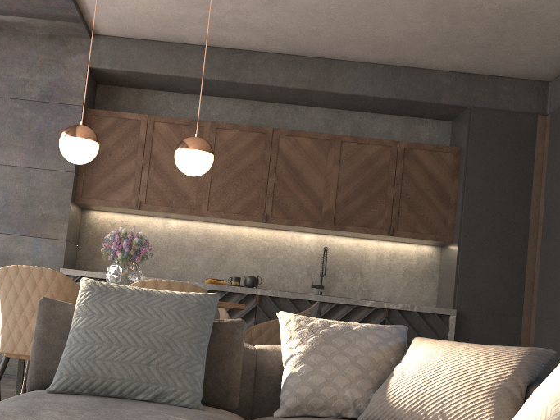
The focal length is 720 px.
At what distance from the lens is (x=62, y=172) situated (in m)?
6.26

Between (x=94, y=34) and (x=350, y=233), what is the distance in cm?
289

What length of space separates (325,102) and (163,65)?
1.54 meters

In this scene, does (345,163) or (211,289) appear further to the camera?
(345,163)

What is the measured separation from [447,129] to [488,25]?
5.05 ft

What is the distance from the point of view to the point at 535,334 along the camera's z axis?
6.24m

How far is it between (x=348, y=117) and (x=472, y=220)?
1519 mm

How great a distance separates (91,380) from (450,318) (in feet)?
14.5

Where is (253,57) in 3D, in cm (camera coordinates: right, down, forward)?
(-24, -135, 654)

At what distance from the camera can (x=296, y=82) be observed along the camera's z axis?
6.54 m

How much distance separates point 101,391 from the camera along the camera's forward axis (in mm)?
2329

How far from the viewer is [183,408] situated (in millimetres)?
2307

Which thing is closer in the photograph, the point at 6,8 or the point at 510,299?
the point at 6,8

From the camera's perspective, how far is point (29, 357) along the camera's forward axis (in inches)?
134

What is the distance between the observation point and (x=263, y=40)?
6.30 m

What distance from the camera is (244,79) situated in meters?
6.50

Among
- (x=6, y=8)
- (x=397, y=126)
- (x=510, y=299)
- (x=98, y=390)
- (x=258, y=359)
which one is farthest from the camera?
(x=397, y=126)

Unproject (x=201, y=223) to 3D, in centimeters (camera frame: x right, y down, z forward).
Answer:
(-74, 13, 677)

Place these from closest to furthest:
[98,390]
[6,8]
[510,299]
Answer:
[98,390], [6,8], [510,299]

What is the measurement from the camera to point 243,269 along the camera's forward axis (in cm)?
674

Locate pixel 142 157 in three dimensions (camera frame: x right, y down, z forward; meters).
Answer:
(-1.23, -0.47, 6.47)

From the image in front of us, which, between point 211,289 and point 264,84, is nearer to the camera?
point 211,289

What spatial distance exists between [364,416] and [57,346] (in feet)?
3.68
